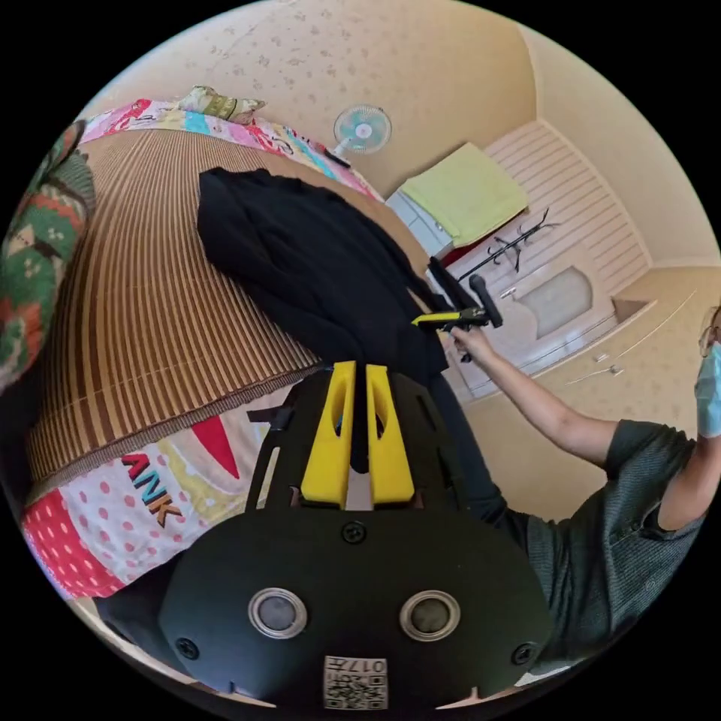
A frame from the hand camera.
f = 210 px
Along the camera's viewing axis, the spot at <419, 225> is 87.8 inches out.
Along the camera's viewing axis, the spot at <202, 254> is 10.2 inches out.
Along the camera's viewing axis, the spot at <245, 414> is 8.8 inches out.
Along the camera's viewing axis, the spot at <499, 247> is 84.7 inches out.
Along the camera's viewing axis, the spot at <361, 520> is 1.9 inches out.
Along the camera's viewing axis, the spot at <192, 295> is 8.9 inches out.
